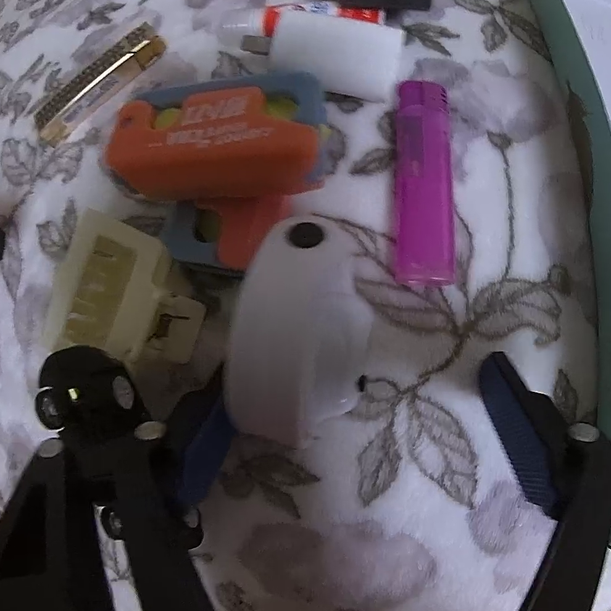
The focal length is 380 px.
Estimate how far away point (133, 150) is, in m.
0.09
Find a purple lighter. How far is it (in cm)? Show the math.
Position in the image: (423, 173)
Edges: (394, 182), (451, 182)
Apparent span = 451 - 394 = 57 px
Real span ~ 2.0 cm
Distance from the camera = focal length * real span / apparent span = 380 * 2.0 / 57 = 13.3 cm
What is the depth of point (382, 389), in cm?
11.6
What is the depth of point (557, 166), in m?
0.14
